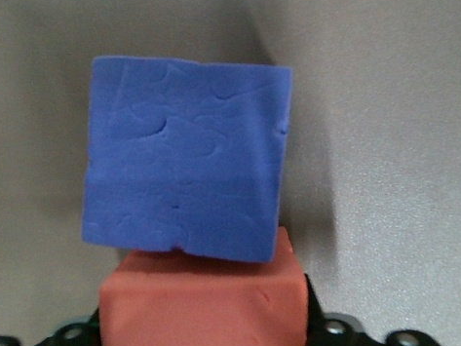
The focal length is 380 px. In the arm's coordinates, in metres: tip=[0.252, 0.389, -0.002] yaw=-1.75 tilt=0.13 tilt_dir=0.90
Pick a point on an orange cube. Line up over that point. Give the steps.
Orange cube: pixel (203, 315)
Where the gripper would land: (214, 287)
Gap right in the picture ≈ 0.006 m (as if seen from straight overhead; perspective puts the point's pixel left of the landing spot)
Gap up in the picture ≈ 0.015 m (as if seen from straight overhead; perspective puts the point's pixel below the landing spot)
Picture right, in the arm's axes = (cos(yaw), sin(yaw)) = (cos(-1.75), sin(-1.75)) = (-0.178, -0.984)
Picture up, in the arm's axes = (-sin(yaw), cos(yaw)) = (0.984, -0.178)
Move = gap right × picture right + gap up × picture up = 0.006 × (-0.178, -0.984) + 0.015 × (0.984, -0.178) = (0.014, -0.009) m
Target = tip + move = (0.252, 0.389) + (0.014, -0.009) = (0.266, 0.380) m
Distance to move = √(0.014² + (-0.009)²) = 0.017 m
Lined up before moving (within 0.02 m)? 0.017 < 0.02, so yes
